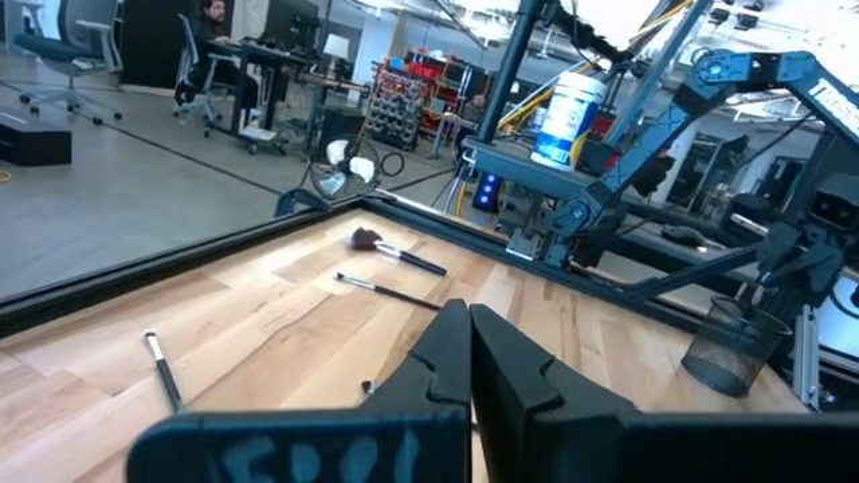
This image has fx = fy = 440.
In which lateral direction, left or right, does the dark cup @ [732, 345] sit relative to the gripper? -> right
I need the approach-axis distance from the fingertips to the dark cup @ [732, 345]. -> approximately 281 mm
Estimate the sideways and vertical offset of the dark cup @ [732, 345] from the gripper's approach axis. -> 292 mm right, 189 mm down
